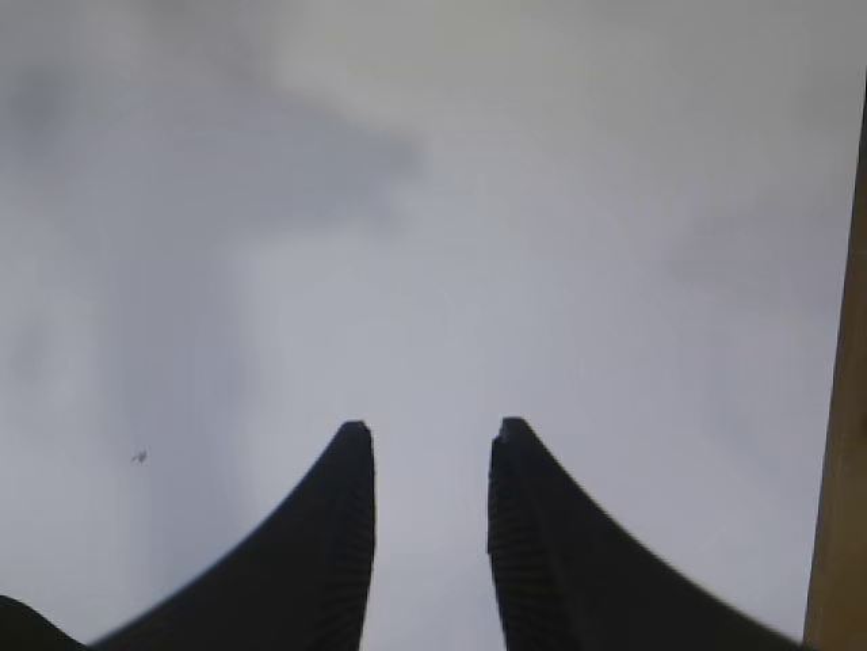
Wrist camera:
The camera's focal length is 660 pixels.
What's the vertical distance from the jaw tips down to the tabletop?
23.6 cm
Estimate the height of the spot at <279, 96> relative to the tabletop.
0.0 cm
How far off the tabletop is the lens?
35.6 cm
